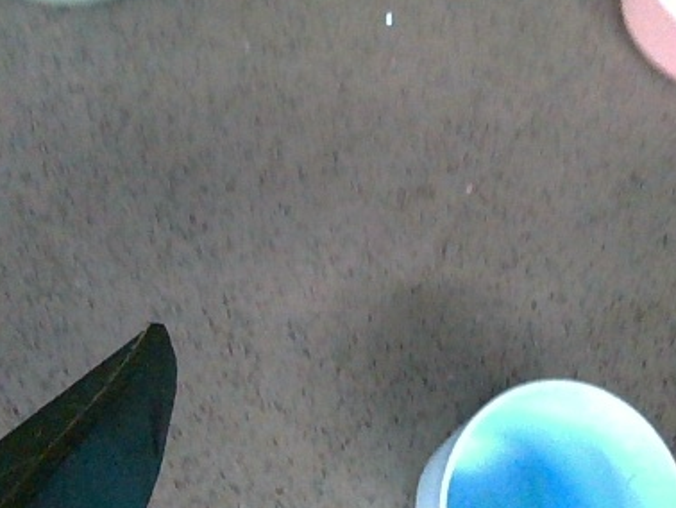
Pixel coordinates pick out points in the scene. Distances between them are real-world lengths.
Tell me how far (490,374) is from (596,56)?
185 millimetres

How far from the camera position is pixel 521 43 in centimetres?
36.4

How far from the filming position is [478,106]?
0.348 m

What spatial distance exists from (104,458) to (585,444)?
8.12 inches

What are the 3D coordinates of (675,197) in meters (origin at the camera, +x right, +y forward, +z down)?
(0.167, 0.342, -0.028)

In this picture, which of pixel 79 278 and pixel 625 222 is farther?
pixel 625 222

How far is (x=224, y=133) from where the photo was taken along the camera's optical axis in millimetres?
326

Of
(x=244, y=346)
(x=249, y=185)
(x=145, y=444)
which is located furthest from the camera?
(x=249, y=185)

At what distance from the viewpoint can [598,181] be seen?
340mm

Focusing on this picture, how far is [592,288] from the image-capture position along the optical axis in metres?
0.321

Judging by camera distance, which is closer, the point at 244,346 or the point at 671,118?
the point at 244,346

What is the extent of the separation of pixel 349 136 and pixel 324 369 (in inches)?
4.28

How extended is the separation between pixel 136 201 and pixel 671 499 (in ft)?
0.760

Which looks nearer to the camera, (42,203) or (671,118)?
(42,203)

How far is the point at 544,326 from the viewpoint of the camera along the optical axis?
1.026ft

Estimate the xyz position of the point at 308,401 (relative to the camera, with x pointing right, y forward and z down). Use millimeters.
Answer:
(-11, 291, 58)

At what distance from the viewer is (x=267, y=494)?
278 millimetres

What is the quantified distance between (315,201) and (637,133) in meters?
0.170

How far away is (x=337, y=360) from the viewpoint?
298 mm

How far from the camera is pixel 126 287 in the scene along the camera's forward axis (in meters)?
0.298

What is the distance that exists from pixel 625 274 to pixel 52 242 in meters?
0.252

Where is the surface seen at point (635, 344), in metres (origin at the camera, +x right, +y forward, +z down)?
(0.134, 0.314, 0.041)

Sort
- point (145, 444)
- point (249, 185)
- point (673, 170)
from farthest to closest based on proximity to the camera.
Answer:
1. point (673, 170)
2. point (249, 185)
3. point (145, 444)
